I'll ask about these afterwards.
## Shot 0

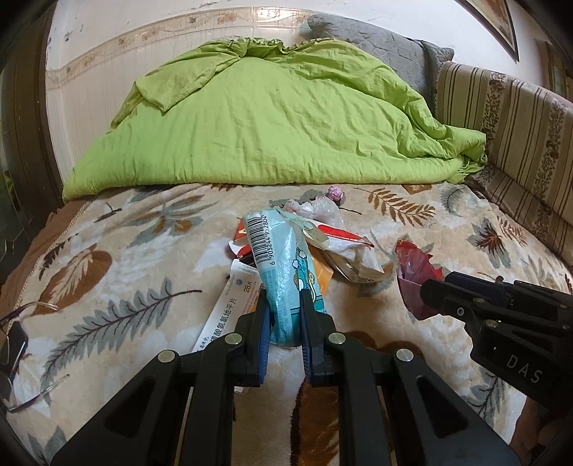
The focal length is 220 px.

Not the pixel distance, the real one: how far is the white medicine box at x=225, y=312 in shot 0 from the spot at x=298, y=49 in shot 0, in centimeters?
Around 82.6 centimeters.

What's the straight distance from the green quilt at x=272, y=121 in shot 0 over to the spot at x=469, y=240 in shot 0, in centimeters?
Around 47.8 centimeters.

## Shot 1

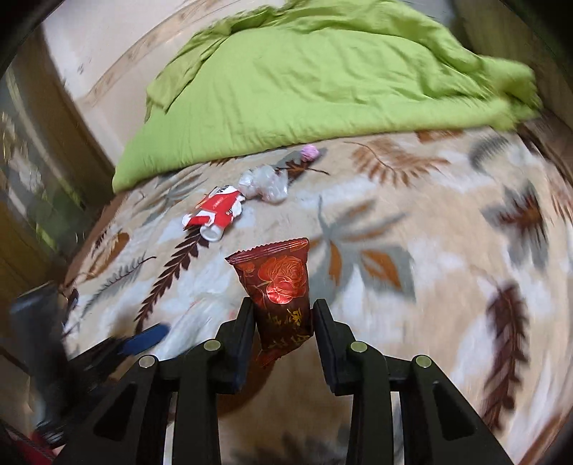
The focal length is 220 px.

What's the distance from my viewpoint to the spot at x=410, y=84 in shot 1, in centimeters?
Around 33.4 centimeters.

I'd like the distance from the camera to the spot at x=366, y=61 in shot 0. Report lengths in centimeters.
Around 50.9 centimeters.

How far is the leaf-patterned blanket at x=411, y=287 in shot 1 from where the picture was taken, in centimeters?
Around 16.4 centimeters.

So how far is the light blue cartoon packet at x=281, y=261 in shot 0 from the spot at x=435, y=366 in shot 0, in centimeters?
Around 18.3 centimeters.

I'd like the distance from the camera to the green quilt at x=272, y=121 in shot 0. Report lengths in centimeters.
Around 44.4 centimeters.

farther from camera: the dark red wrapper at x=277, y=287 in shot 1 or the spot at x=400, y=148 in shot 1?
The spot at x=400, y=148 in shot 1.

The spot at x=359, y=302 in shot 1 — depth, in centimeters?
Around 17.4 centimeters.

